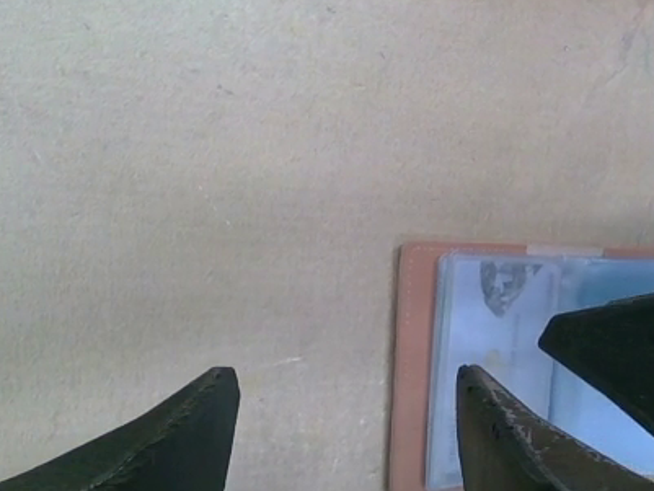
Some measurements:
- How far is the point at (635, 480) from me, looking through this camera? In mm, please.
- 77 millimeters
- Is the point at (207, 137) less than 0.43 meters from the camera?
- yes
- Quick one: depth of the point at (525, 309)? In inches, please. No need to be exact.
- 10 inches
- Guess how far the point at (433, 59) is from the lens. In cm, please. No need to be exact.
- 25 centimeters
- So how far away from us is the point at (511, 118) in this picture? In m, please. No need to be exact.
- 0.26 meters
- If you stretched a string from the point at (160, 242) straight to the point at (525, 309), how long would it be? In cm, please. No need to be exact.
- 15 centimeters
